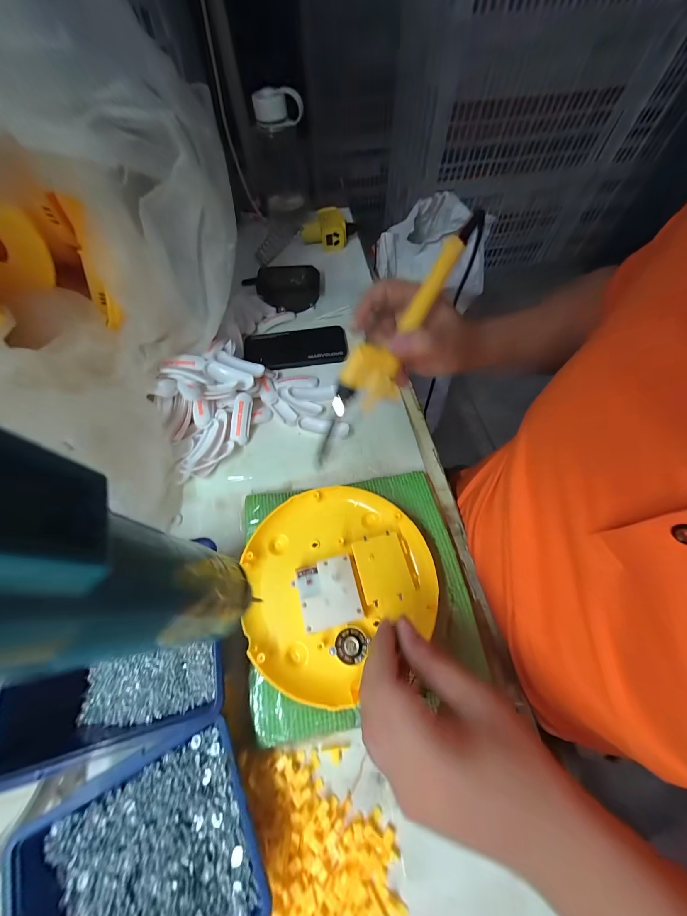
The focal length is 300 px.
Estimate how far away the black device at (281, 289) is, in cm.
51.6
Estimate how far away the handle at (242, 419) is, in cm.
39.1
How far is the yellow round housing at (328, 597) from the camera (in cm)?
28.9
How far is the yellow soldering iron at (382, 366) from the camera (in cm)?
24.3
